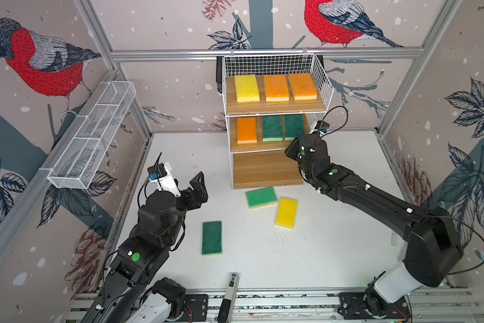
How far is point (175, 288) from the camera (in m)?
0.667
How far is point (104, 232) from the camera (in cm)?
92.1
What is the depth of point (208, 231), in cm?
88.9
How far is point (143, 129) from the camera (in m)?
1.222
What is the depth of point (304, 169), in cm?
66.8
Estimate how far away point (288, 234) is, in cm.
89.9
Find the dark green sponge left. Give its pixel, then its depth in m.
(211, 232), 0.887 m
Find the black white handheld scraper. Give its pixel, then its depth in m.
(233, 279), 0.767 m
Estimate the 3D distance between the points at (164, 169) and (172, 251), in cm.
19.2
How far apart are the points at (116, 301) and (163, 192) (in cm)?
20.3
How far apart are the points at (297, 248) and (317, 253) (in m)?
0.070
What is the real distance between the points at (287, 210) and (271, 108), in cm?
42.5
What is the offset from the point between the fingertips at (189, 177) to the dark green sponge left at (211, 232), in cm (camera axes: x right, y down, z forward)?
3.0, 21.7, 19.4
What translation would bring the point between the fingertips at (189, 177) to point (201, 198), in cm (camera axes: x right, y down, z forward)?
4.7, 4.6, -6.8
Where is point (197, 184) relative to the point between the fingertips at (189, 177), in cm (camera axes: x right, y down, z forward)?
4.1, 0.8, -8.7
